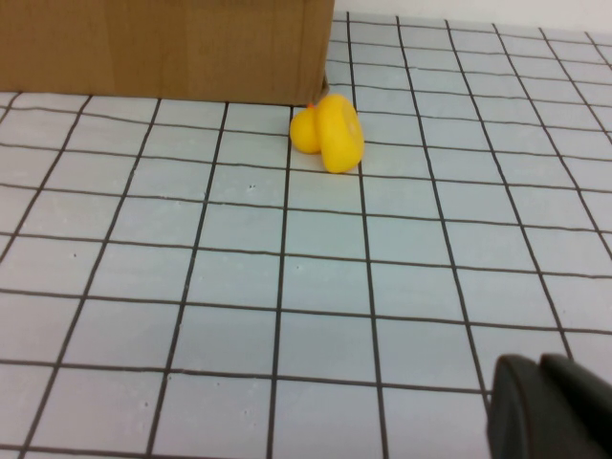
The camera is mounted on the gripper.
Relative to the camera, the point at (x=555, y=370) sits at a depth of 4 inches.
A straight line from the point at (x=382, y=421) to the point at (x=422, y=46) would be 19 inches long.
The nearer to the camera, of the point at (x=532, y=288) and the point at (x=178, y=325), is the point at (x=178, y=325).
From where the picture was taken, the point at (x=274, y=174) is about 18 inches away.
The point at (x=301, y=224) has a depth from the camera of 17 inches.
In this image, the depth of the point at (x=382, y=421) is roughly 13 inches.
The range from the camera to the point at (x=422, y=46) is 26 inches.
